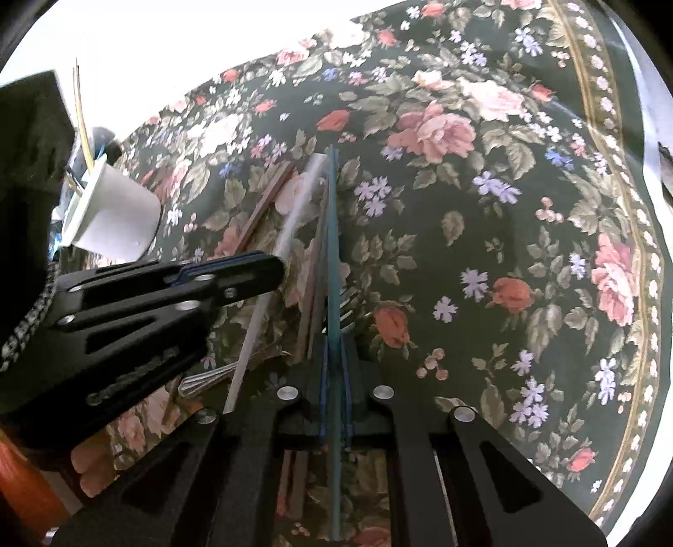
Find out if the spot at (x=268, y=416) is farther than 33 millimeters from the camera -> Yep.
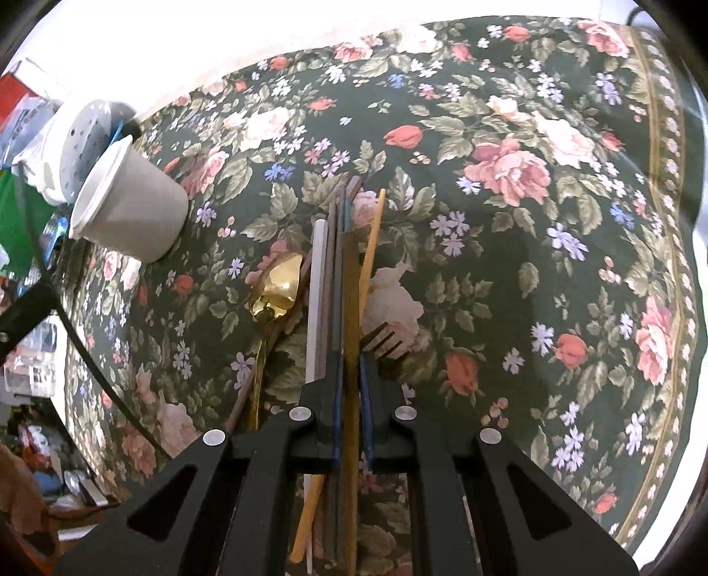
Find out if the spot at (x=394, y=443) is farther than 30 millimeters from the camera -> Yep.
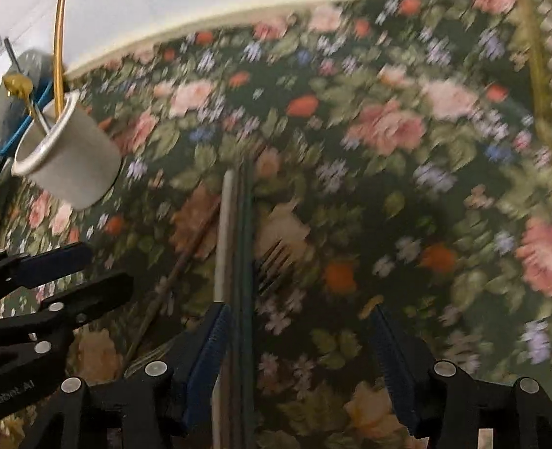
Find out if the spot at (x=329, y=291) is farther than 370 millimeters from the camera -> Nope.
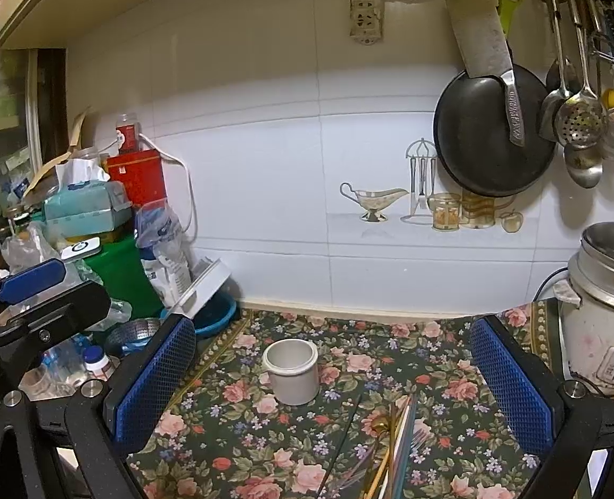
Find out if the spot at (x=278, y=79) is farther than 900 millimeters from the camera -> Nope.
